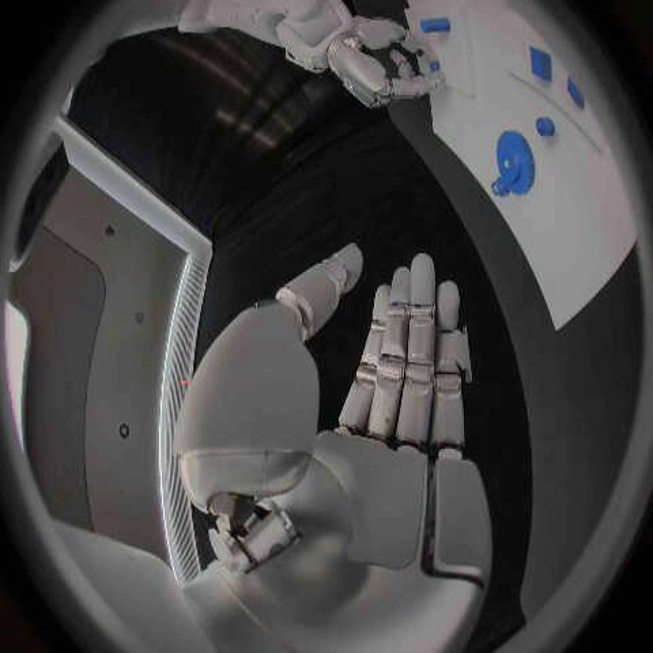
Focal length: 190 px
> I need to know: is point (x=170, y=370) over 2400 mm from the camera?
no
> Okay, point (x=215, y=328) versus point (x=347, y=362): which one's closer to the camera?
point (x=347, y=362)
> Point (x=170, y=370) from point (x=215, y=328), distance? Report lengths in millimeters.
453 mm
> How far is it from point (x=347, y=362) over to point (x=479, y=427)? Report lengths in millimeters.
475 mm
